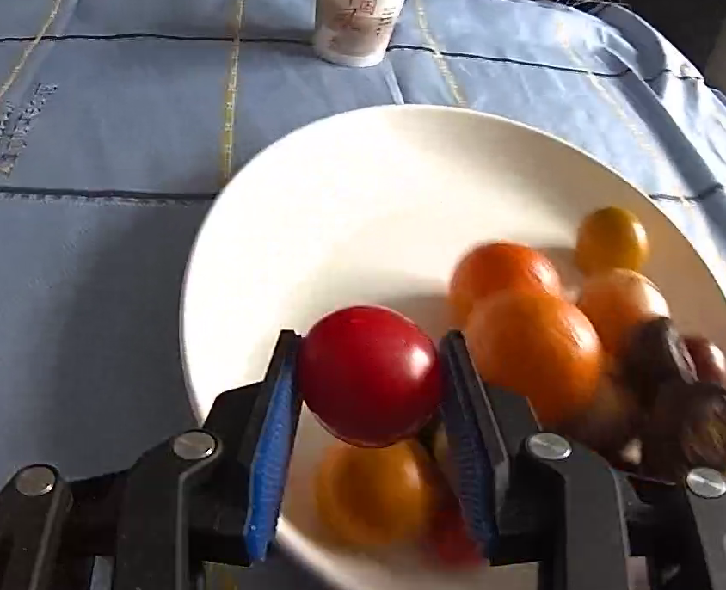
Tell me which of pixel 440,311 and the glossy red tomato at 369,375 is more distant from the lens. Pixel 440,311.
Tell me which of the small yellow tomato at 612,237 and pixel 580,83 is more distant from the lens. Pixel 580,83.
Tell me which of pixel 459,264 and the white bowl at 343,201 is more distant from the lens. The white bowl at 343,201.
